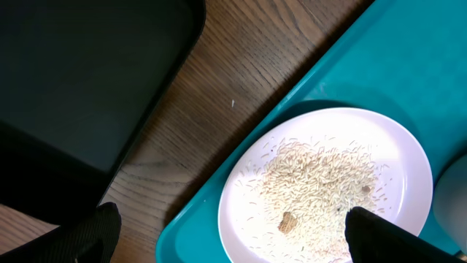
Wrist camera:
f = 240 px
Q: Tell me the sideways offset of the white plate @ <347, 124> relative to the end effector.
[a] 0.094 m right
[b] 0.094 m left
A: [a]
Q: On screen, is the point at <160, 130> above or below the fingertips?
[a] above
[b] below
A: [a]
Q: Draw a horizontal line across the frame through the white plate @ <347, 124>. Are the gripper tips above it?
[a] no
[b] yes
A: [a]
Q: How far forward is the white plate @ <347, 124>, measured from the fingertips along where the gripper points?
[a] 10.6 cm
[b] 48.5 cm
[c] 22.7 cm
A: [a]
